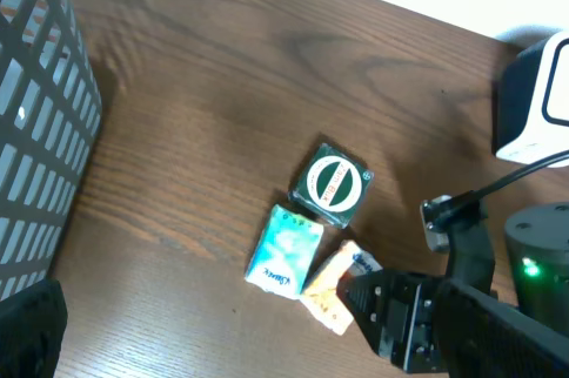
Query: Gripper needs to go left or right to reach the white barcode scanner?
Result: right
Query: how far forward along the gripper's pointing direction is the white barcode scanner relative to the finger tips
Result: 0.299 m
